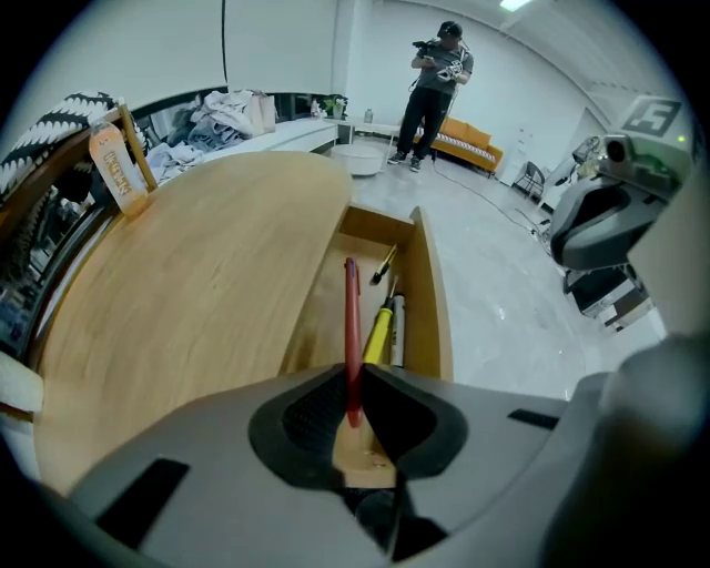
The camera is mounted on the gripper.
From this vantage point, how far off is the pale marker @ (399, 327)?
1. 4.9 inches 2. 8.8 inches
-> 2. 8.8 inches
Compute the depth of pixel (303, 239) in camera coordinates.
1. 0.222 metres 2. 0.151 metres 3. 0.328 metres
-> 2. 0.151 metres
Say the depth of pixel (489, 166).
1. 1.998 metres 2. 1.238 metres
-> 1. 1.998 metres
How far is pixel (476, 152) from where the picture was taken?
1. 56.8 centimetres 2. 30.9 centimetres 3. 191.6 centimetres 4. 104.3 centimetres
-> 3. 191.6 centimetres
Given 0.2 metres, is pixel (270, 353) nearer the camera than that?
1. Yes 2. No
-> 1. Yes
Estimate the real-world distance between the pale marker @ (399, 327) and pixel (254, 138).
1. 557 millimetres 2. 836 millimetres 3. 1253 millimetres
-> 3. 1253 millimetres
